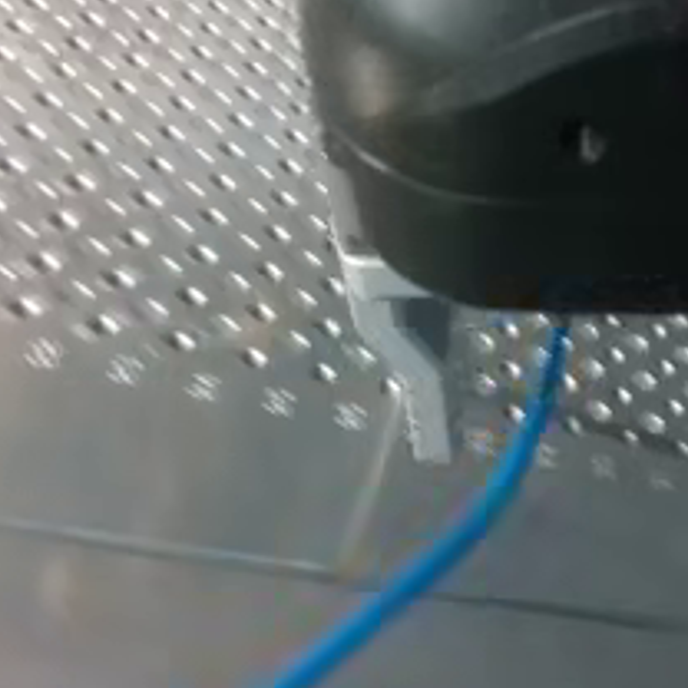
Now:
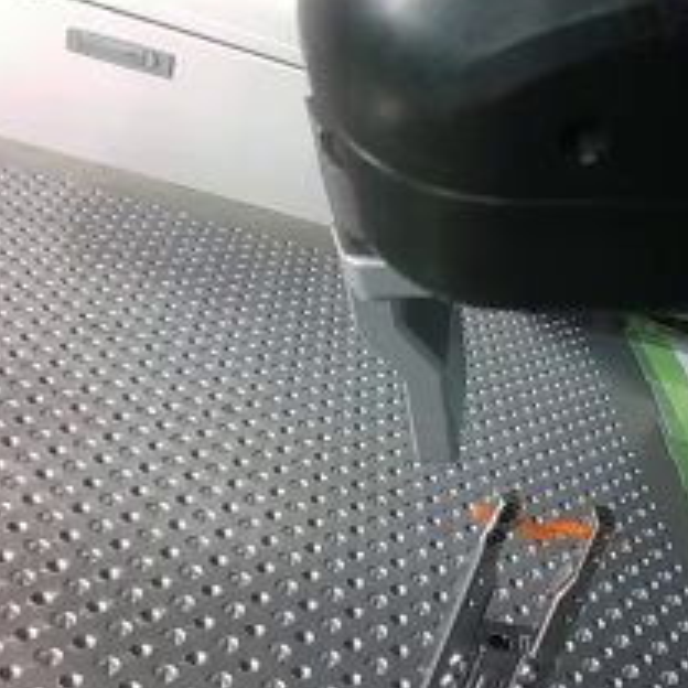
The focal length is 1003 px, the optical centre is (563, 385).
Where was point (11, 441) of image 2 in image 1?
out of view
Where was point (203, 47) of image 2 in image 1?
out of view
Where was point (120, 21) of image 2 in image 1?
out of view
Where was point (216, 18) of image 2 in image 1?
out of view
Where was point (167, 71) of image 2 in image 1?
out of view
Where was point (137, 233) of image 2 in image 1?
out of view
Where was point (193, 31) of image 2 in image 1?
out of view
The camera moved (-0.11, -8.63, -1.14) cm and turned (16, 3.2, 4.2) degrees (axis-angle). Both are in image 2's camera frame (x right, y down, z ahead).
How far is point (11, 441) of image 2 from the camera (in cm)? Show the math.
In image 1: out of view, so can't triangulate
Estimated depth ≈ 46.4 cm
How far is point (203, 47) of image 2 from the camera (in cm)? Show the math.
In image 1: out of view, so can't triangulate
Estimated depth ≈ 118.8 cm
